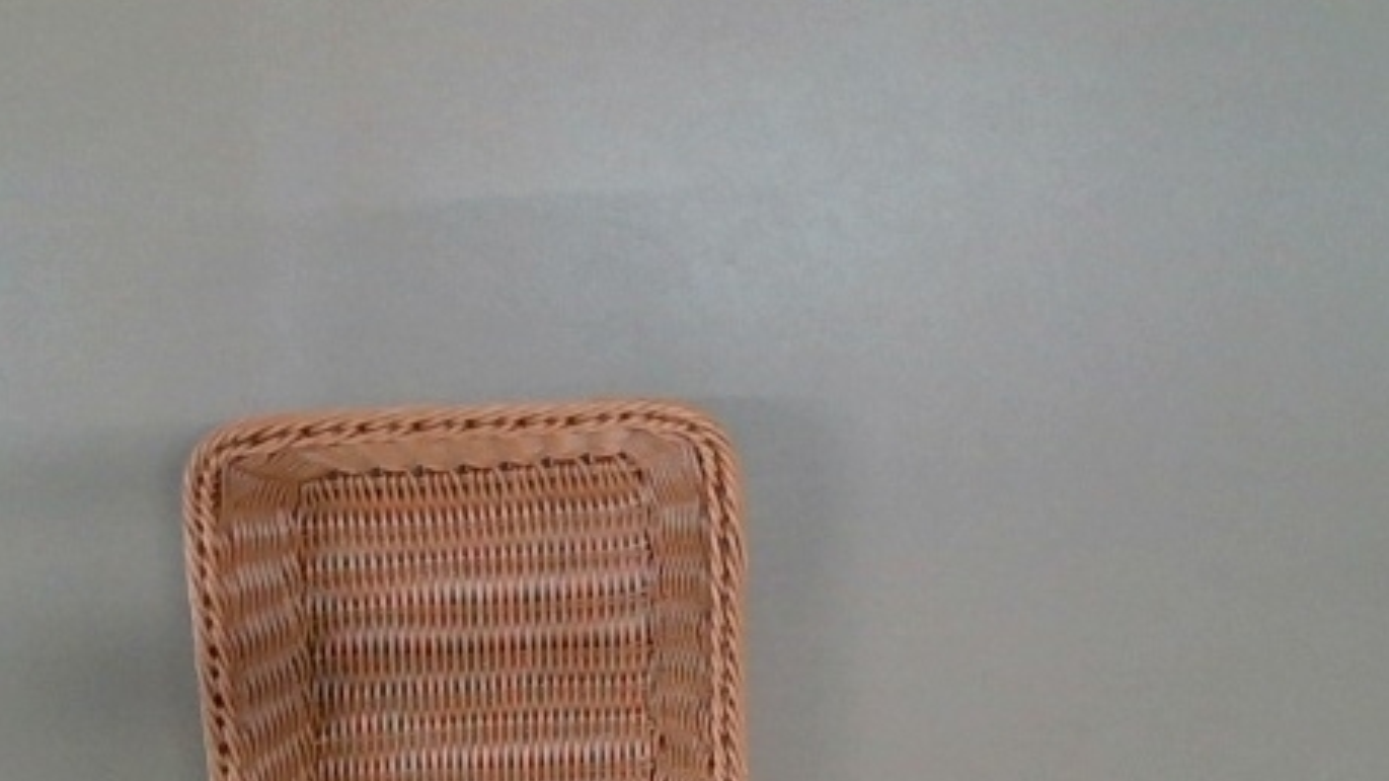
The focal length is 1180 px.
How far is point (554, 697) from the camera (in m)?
0.586
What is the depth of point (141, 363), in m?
0.552
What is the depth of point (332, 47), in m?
0.534
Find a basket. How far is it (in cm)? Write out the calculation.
Location: (469, 612)
Opposite edges: (209, 773), (744, 748)
Apparent span = sqrt((744 - 209)^2 + (773 - 748)^2) = 536 px
Actual span: about 24.3 cm
Distance from the camera = focal length * actual span / apparent span = 1180 * 24.3 / 536 = 53.5 cm
